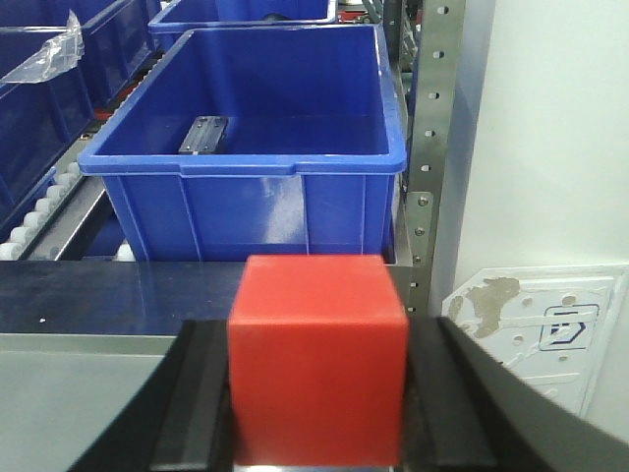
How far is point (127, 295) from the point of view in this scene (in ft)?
1.72

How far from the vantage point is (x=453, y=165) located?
76.1 cm

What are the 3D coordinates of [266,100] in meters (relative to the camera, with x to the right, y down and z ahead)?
(-0.088, -0.222, 0.909)

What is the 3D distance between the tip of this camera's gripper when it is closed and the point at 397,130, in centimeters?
43.6

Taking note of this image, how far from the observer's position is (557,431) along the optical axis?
75 millimetres

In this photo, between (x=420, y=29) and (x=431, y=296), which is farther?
(x=431, y=296)

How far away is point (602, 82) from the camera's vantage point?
0.64 metres

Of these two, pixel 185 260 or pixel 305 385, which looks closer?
pixel 305 385

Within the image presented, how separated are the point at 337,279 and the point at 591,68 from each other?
664 millimetres

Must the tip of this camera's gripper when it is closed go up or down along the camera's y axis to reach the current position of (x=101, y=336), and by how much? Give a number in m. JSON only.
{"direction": "down", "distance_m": 0.075}

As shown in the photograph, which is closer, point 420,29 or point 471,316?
point 420,29

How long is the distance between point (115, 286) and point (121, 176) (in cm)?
12.2

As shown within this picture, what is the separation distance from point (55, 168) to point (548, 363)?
2.977 feet

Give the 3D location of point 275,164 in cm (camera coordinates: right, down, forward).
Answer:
(-3.8, -5.5, 48.1)

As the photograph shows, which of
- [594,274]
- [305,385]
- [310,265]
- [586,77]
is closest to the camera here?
[305,385]

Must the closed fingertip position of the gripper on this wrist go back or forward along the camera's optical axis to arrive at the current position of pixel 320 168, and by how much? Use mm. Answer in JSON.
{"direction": "forward", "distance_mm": 361}

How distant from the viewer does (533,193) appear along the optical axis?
0.72 m

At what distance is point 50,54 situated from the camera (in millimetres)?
732

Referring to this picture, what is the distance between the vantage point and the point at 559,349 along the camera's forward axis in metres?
0.84

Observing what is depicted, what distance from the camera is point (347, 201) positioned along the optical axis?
515 millimetres

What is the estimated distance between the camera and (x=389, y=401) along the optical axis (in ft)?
0.32

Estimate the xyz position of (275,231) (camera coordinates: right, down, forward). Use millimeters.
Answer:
(-43, 13, 553)

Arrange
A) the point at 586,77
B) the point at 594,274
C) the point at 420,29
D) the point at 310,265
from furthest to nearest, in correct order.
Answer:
the point at 594,274, the point at 586,77, the point at 420,29, the point at 310,265

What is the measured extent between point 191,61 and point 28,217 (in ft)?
1.15

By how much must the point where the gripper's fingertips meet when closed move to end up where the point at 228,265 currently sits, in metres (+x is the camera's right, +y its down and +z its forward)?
(-0.099, 0.023, 0.446)

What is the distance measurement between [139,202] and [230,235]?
0.11 meters

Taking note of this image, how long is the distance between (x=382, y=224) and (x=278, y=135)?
1.301 feet
